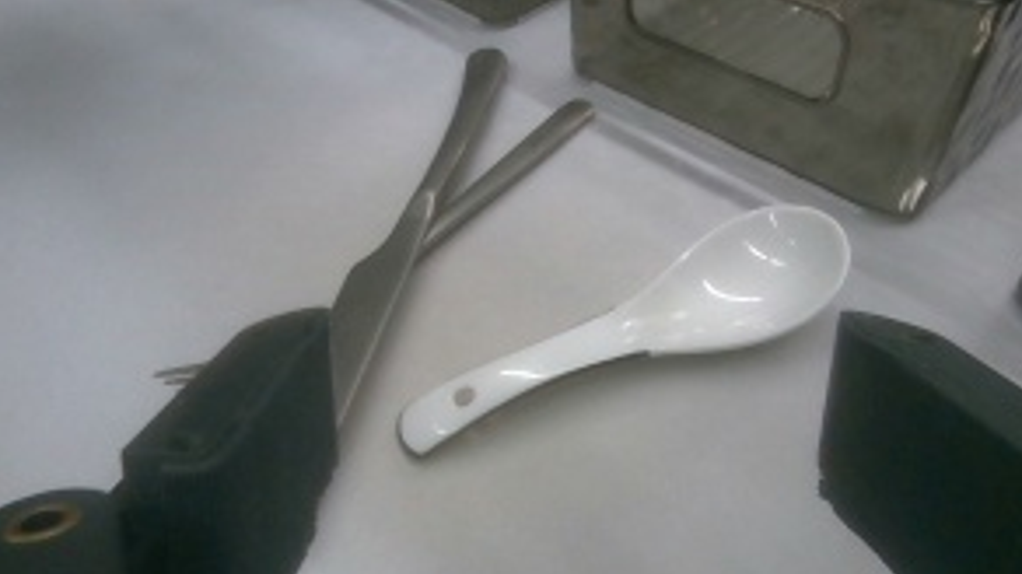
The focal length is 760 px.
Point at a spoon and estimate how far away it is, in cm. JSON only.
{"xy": [754, 278], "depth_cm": 22.4}
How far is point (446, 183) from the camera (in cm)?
27.2
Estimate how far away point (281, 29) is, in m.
0.368
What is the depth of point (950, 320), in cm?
22.0
